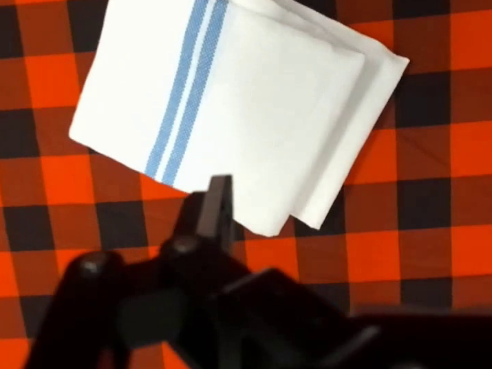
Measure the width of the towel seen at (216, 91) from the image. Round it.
18 cm
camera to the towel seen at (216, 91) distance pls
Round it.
37 cm
